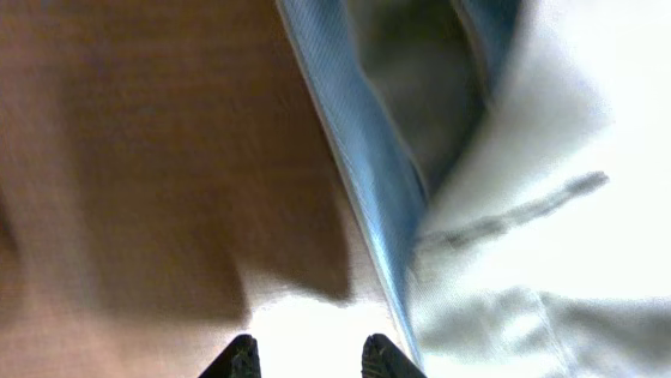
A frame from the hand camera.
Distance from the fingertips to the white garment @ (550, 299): 73 millimetres.
